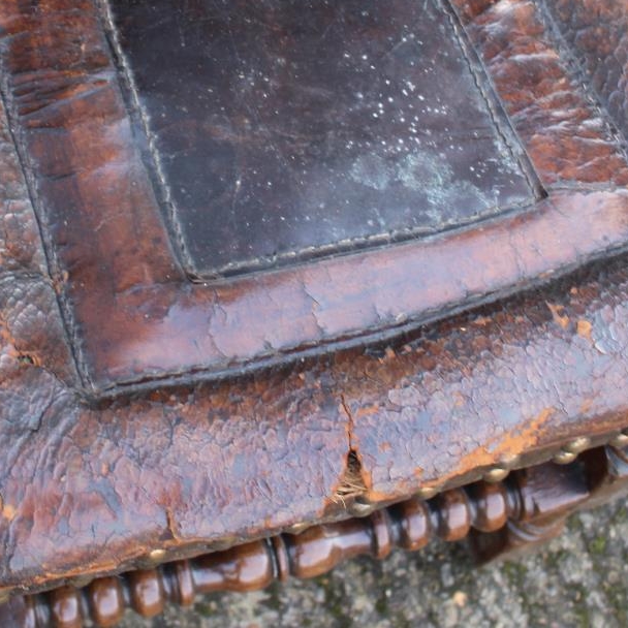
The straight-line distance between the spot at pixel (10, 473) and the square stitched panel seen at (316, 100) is two hundred three millimetres.
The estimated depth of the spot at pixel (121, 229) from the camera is seven hundred four millimetres.
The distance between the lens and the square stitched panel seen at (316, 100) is seven hundred thirty-five millimetres.
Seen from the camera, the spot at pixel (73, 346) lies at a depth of six hundred eighty-three millimetres.
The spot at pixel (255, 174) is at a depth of seven hundred fifteen millimetres.
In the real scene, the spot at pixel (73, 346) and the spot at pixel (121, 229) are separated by fifty-three millimetres, point to point.
